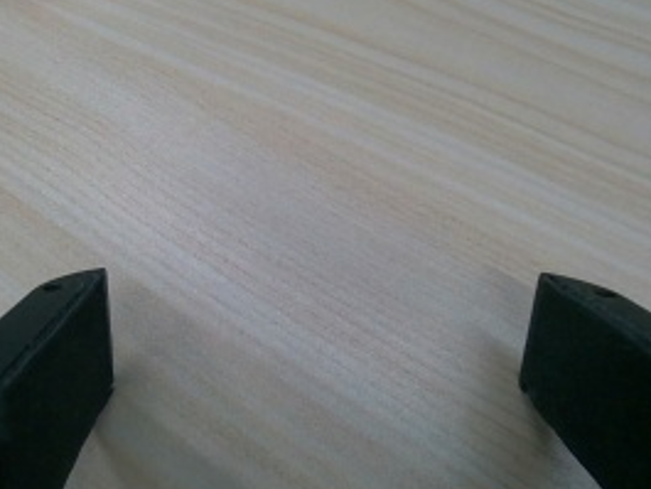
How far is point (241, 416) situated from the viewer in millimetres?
99

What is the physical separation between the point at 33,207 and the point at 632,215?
0.453 ft

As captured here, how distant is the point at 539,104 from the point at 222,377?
0.353 feet

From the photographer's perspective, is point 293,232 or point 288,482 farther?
point 293,232

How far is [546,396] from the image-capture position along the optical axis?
0.308 feet

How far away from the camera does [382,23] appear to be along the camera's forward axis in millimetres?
159

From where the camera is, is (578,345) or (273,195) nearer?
(578,345)

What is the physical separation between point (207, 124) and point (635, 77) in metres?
0.12

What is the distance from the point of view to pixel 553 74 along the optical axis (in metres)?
0.15

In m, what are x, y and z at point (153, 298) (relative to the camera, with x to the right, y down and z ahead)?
(-0.036, 0.011, 0.108)

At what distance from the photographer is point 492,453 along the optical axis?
101 mm

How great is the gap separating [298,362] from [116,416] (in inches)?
1.43

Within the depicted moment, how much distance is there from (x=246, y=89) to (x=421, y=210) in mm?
56

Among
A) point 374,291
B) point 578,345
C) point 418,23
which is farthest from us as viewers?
point 418,23

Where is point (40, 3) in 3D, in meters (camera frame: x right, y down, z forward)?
(-0.085, -0.072, 0.152)

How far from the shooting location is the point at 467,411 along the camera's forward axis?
10.4cm

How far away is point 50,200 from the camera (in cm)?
11.8

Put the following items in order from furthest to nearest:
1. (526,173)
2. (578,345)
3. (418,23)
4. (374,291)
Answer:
(418,23) > (526,173) > (374,291) > (578,345)

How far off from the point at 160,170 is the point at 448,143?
2.79 inches

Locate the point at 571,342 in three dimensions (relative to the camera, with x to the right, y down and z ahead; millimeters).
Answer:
(36, 15, 83)

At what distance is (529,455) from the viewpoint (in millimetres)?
101

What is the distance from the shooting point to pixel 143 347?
0.10m

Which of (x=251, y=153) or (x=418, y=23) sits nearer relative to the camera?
(x=251, y=153)
